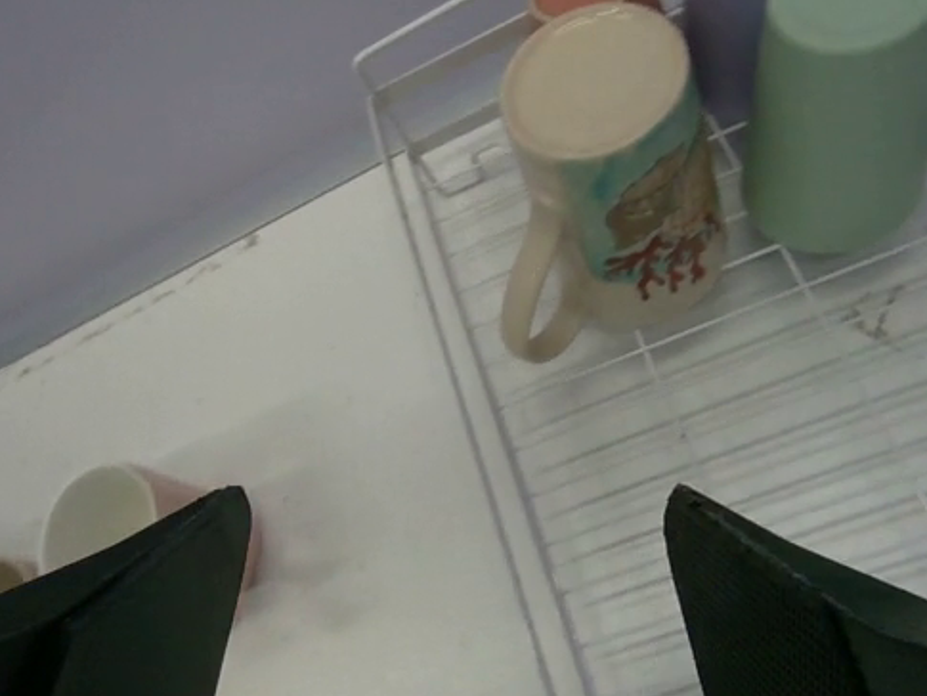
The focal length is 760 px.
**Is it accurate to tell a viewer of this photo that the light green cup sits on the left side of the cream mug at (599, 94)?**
no

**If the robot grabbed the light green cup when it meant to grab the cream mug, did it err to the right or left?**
right

